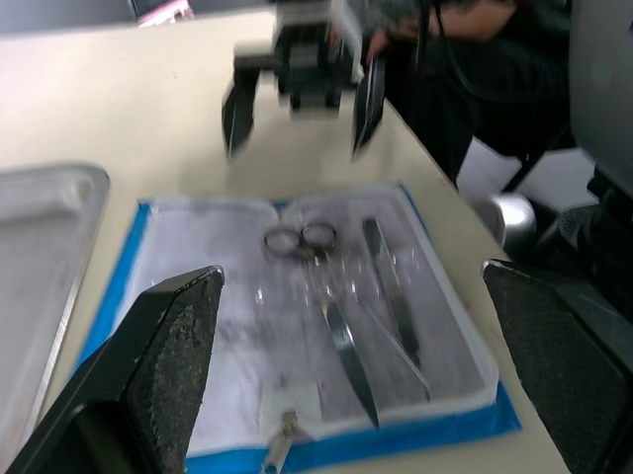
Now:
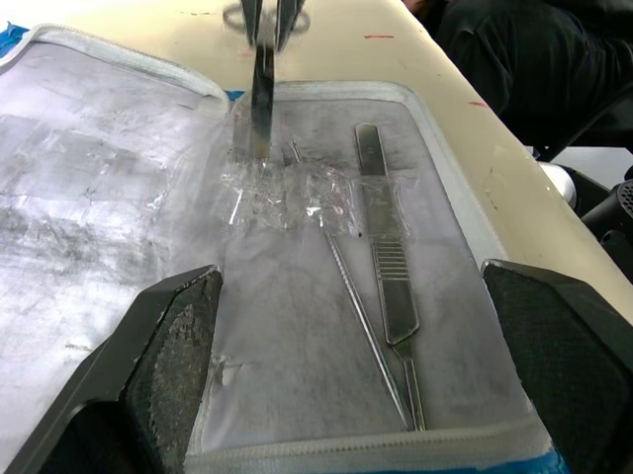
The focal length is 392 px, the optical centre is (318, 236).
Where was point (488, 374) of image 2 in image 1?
[459, 368]
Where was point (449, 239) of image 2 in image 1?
[432, 292]
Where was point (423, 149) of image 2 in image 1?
[410, 230]
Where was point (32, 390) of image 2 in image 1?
[237, 408]
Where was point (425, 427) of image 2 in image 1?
[430, 398]
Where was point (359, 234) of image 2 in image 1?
[379, 297]
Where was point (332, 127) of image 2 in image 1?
[349, 223]
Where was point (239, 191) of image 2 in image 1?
[303, 280]
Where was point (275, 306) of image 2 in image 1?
[341, 348]
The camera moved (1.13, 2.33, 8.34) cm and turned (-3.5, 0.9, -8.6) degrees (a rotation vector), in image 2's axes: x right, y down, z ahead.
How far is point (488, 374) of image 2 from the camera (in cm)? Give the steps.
In image 1: (459, 368)
Lens distortion: small
Without the rotation = (459, 368) rotated by (3.5, -0.9, 8.6) degrees = (430, 360)
Parallax in x = 430 - 488 = -58 px
Pixels from centre = 430 - 318 = 112 px
Depth = (focal length × move right - pixels from centre × move ahead) / parallax = (392 × 1.13 - 112 × 8.34) / (-58) = (442.96 - 934.08) / (-58) = -491.12 / (-58) = 8.5 cm
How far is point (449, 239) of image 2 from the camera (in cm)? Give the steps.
In image 1: (432, 292)
Lens distortion: small
Without the rotation = (432, 292) rotated by (3.5, -0.9, 8.6) degrees = (417, 283)
Parallax in y = 283 - 239 = 44 px
Pixels from centre = 283 - 236 = 47 px
Depth = (focal length × move down - pixels from centre × move ahead) / parallax = (392 × 2.33 - 47 × 8.34) / 44 = (913.36 - 391.98) / 44 = 521.38 / 44 = 11.8 cm
